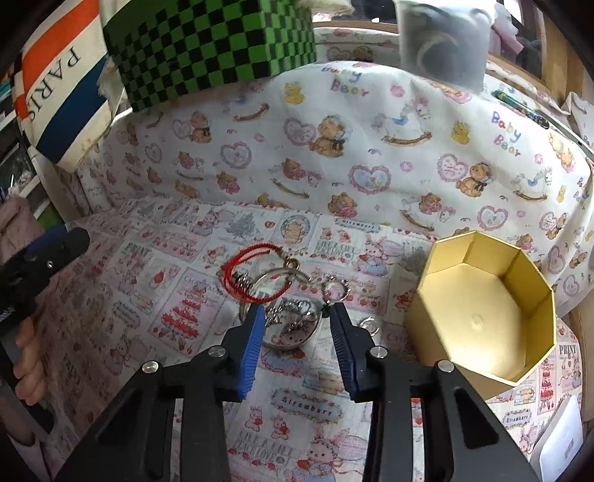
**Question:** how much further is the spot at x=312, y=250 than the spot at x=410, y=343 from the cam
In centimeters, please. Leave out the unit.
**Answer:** 7

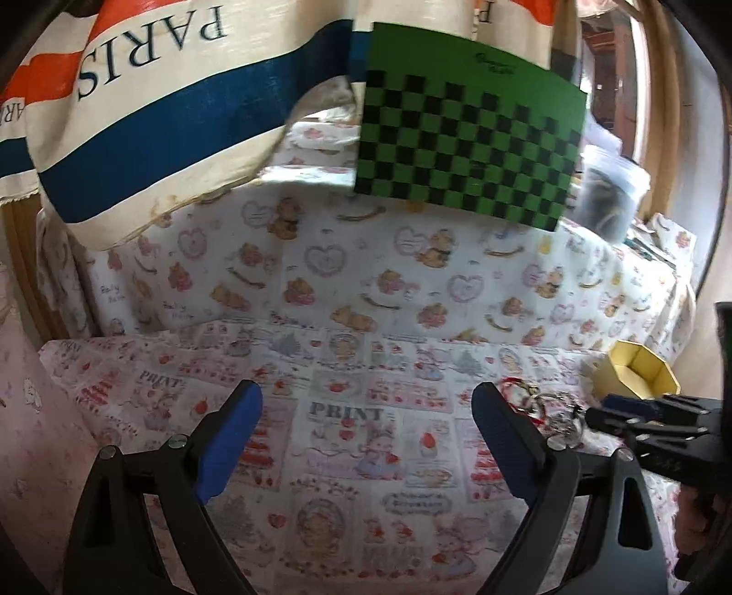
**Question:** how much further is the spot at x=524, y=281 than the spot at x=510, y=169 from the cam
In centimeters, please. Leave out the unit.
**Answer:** 8

